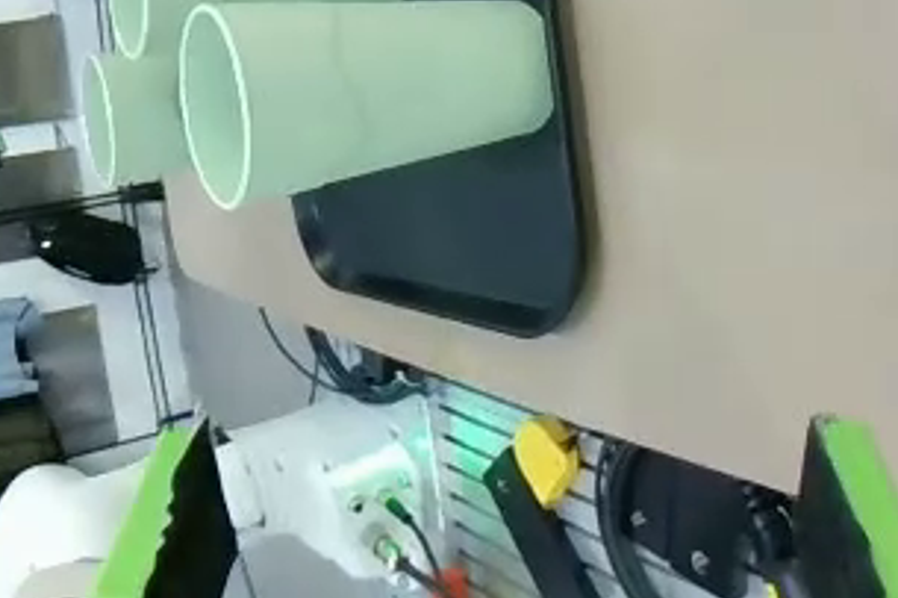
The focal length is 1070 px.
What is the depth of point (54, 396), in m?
4.091
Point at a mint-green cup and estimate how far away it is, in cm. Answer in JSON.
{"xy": [304, 95], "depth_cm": 41.6}
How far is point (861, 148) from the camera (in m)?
0.359
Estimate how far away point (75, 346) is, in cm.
415.6
